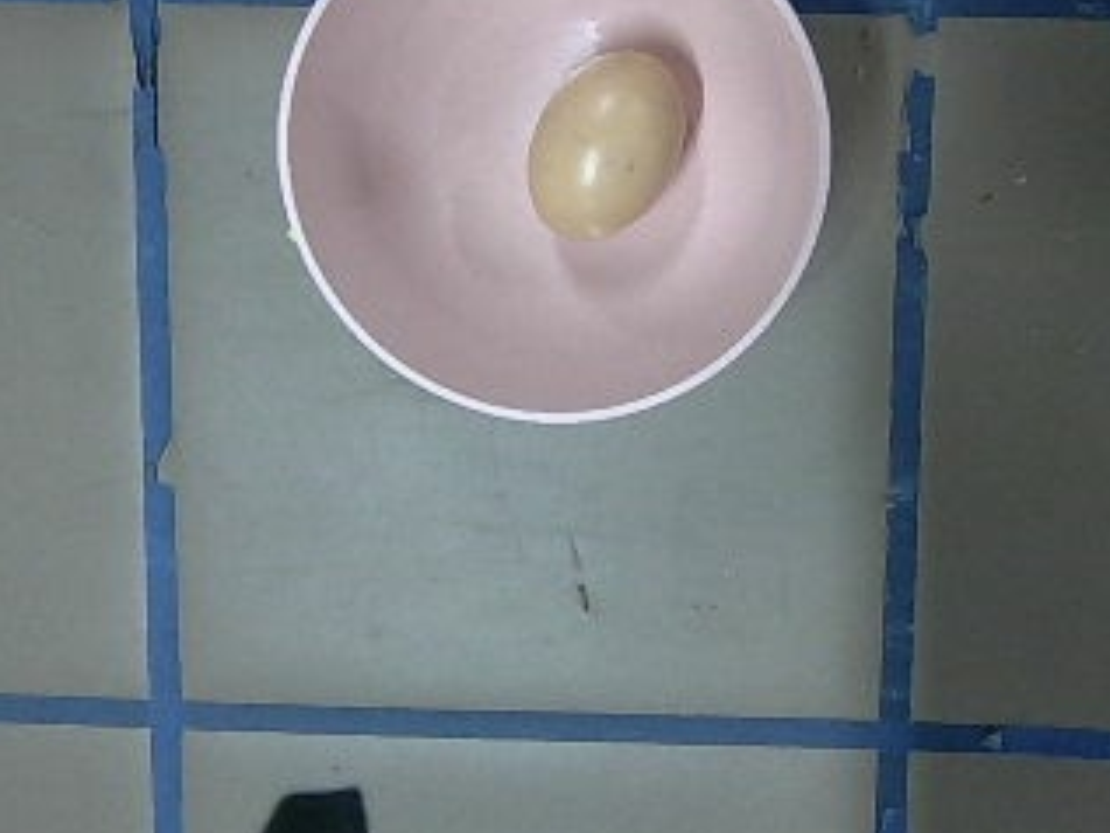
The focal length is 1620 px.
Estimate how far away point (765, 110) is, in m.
0.458
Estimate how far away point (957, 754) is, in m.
0.530
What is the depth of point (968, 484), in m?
0.516
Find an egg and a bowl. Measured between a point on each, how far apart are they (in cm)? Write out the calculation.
Egg: pixel (604, 145), depth ≈ 46.8 cm
Bowl: pixel (407, 246), depth ≈ 48.0 cm
Difference across the image ≈ 6.6 cm
Depth difference = 48.0 − 46.8 = 1.2 cm
Distance = √(difference across the image² + depth difference²) = √(6.6² + 1.2²) = 6.7 cm
